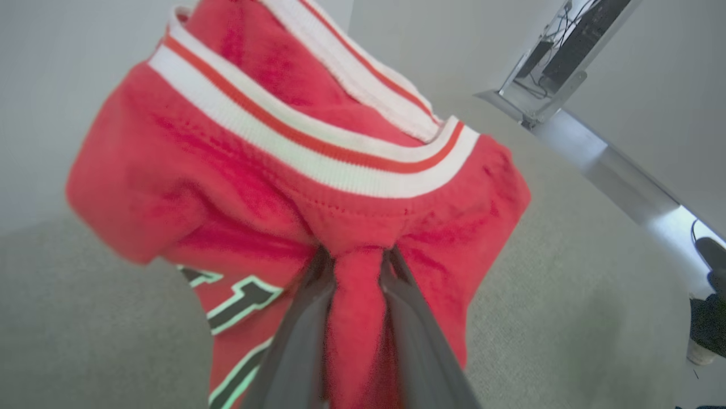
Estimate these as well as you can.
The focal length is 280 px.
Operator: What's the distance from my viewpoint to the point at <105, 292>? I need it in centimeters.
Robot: Approximately 19.2 cm.
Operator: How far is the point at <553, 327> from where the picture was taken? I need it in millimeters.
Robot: Its depth is about 262 mm.
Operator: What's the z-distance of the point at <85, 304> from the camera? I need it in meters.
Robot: Depth: 0.184 m.
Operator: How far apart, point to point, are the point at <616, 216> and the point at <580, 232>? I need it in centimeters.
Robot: Somewhere around 11.2 cm.
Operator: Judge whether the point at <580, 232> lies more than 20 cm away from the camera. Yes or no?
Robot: Yes.
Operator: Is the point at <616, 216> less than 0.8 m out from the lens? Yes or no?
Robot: Yes.
